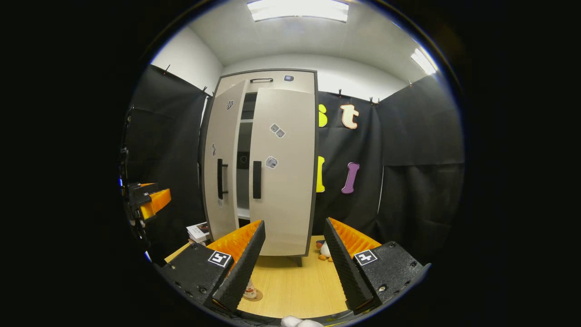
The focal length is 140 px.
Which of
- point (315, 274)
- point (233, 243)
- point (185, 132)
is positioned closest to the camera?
point (233, 243)

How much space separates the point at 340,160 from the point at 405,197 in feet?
2.422

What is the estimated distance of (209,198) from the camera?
0.541 meters

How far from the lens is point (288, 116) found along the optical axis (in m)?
0.495

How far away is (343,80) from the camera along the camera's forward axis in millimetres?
1096

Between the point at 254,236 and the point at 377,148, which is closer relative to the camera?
the point at 254,236

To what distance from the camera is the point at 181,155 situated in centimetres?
89.1

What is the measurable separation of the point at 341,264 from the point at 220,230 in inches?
24.26

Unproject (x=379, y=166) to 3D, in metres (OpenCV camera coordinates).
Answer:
(0.882, -0.085, 1.154)

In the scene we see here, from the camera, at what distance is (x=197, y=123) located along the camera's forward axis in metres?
1.003

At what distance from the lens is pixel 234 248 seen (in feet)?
0.290

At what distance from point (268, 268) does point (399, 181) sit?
126.3 cm

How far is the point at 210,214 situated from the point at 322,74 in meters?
1.764

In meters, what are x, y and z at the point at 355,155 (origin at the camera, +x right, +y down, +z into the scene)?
(0.594, -0.196, 1.149)

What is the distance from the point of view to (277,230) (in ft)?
1.720

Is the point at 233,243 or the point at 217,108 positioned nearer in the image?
the point at 233,243

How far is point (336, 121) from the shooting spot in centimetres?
112.7

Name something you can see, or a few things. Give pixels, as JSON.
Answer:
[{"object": "round coaster", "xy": [253, 296]}]
